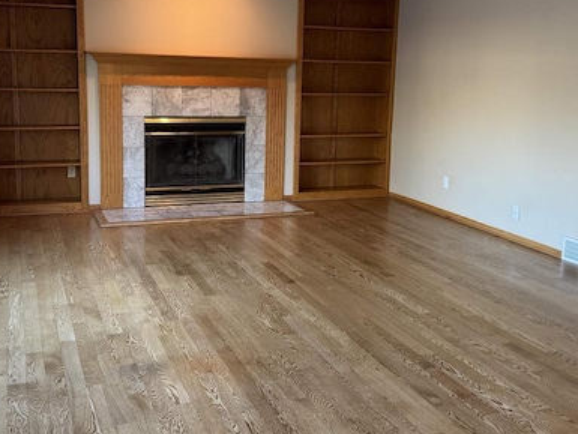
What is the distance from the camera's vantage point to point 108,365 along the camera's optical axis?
2.94 meters

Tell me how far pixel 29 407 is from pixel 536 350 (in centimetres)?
247

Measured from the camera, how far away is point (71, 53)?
18.4 ft

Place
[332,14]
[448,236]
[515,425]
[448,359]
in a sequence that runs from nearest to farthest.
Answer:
1. [515,425]
2. [448,359]
3. [448,236]
4. [332,14]

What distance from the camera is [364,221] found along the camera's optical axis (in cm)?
596

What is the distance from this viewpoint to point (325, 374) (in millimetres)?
2961

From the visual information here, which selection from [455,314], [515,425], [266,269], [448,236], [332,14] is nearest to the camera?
[515,425]

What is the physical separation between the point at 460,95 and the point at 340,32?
168 cm

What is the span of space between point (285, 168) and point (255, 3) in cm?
177

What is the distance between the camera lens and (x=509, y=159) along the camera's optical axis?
17.8 ft

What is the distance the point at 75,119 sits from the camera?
5.90m

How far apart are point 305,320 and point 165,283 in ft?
3.41

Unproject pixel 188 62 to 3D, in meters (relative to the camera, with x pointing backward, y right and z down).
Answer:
(-5.91, -0.98, -1.51)

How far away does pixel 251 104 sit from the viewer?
20.9 ft

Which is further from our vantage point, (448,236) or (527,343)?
(448,236)

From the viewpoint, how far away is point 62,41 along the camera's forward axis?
18.8ft

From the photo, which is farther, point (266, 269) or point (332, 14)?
point (332, 14)

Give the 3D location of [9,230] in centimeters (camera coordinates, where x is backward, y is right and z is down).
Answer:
(-517, -237, 11)

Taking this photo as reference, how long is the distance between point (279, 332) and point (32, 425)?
136 cm

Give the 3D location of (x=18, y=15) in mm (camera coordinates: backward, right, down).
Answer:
(-5541, -2522, -1876)

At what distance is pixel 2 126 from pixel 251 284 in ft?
10.1

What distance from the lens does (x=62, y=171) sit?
19.8ft

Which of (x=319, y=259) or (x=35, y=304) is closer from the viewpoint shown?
(x=35, y=304)
